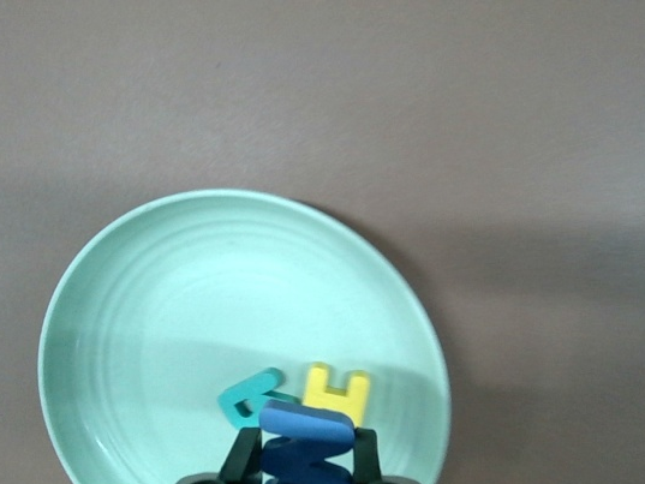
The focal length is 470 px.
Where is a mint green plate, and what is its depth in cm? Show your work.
Location: (209, 287)
Endpoints: (40, 353), (435, 335)
Size in pixels = sqrt((435 - 40)^2 + (353 - 335)^2) = 395 px
True size ≈ 18.8 cm
Distance = focal length * true size / size in pixels = 470 * 18.8 / 395 = 22.4 cm
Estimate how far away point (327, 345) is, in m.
0.229
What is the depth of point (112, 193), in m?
0.233
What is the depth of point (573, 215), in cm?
20.7
